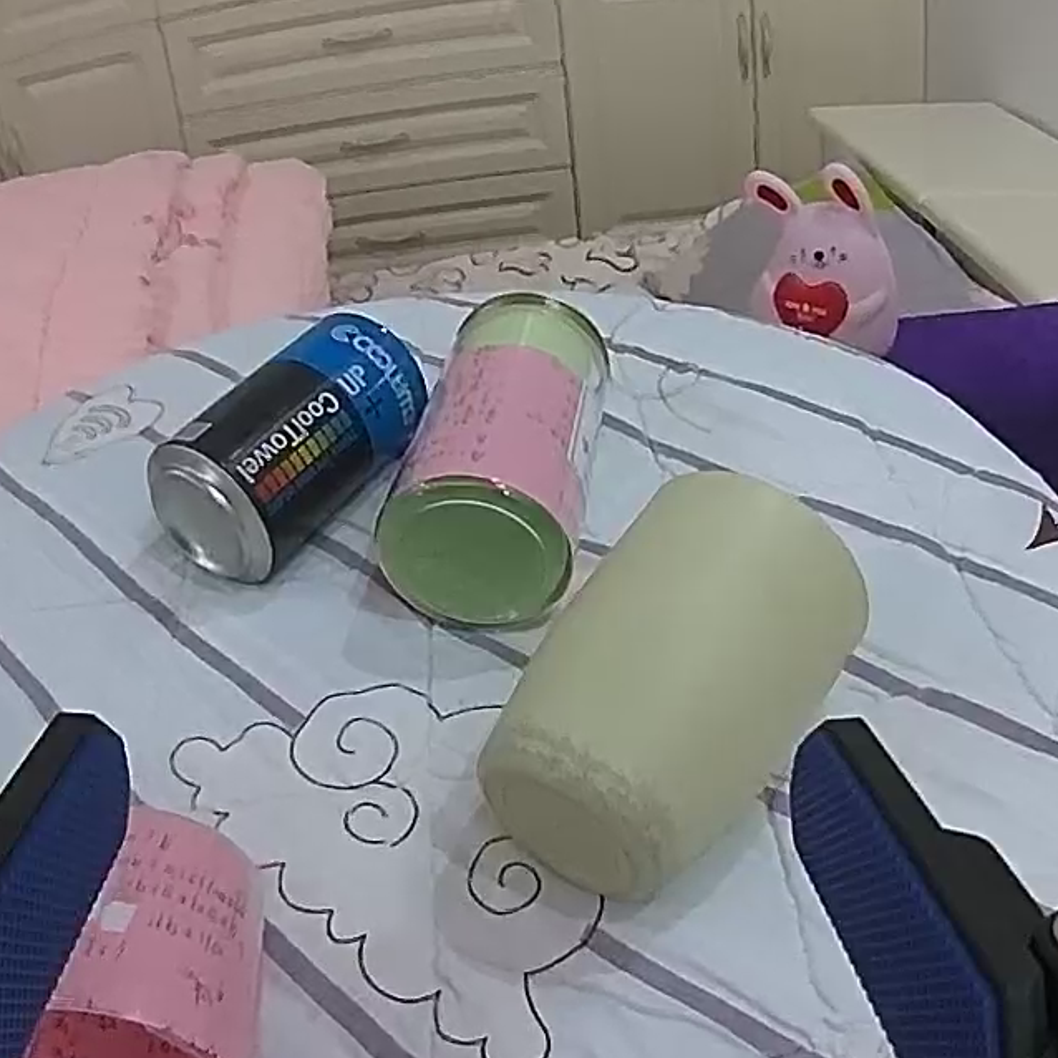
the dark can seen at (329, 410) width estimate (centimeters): 6.0
